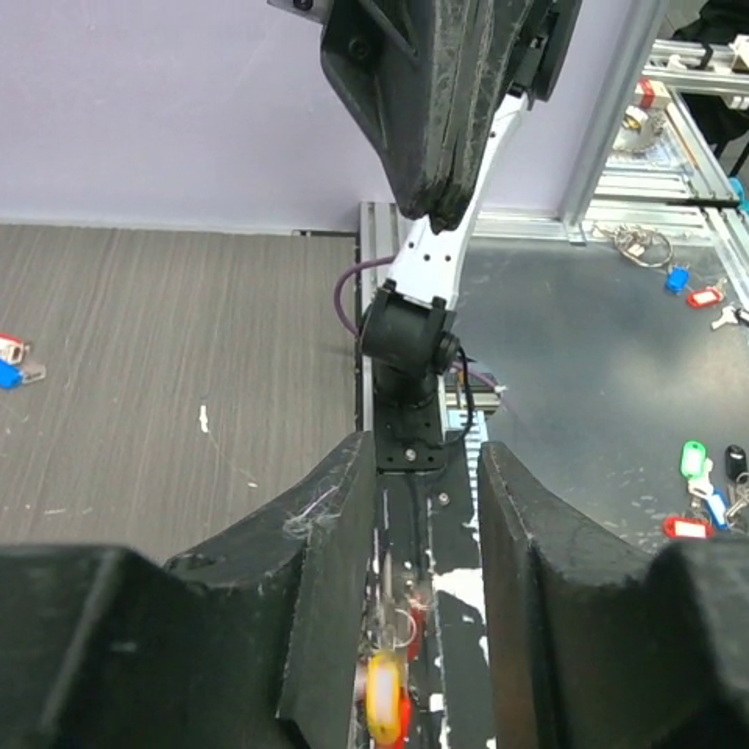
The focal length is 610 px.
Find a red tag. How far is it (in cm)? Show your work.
Position in the image: (676, 526)
Edge pixels: (663, 526), (712, 529)
Size in pixels = sqrt((712 - 663)**2 + (529 - 526)**2) = 49 px
Real size ~ 5.0 cm
Distance from the camera = focal length * real size / size in pixels = 610 * 5.0 / 49 = 62.2 cm
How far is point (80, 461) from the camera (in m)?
0.569
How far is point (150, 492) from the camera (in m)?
0.560
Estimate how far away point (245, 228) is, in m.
0.798
